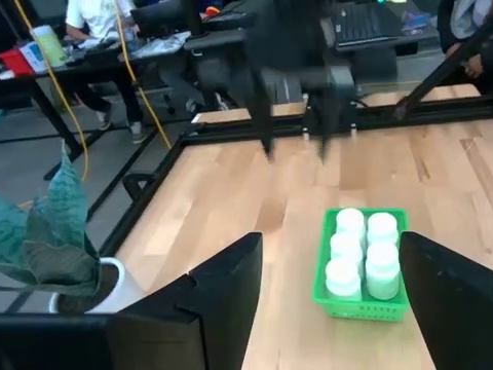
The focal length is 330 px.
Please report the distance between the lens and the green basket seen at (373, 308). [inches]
14.5 in
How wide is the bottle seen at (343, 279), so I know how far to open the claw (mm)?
38 mm
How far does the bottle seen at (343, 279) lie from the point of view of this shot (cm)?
37.2 cm
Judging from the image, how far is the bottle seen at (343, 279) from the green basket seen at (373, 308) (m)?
0.046 m
